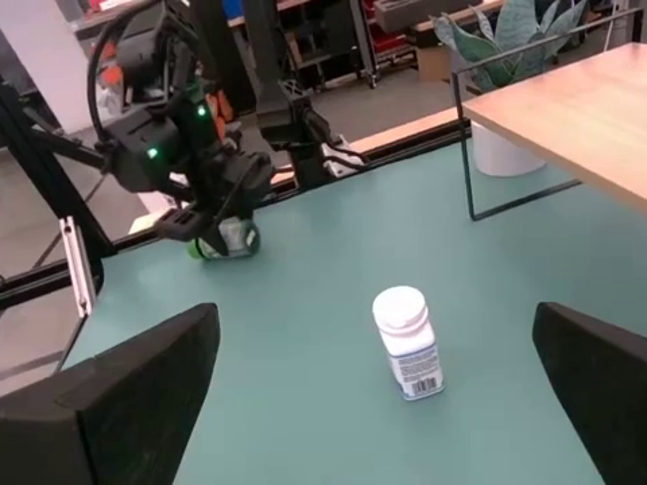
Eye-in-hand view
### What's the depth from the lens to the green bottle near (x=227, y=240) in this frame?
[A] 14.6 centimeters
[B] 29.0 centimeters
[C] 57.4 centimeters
C

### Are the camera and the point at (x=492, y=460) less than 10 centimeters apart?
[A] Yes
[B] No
B

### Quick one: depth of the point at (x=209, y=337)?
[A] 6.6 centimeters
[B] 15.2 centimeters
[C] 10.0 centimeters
C

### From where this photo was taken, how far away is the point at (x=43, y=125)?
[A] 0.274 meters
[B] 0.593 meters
B

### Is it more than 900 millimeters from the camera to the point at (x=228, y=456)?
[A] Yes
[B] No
B

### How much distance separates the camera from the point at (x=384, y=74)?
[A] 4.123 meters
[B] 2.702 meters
A

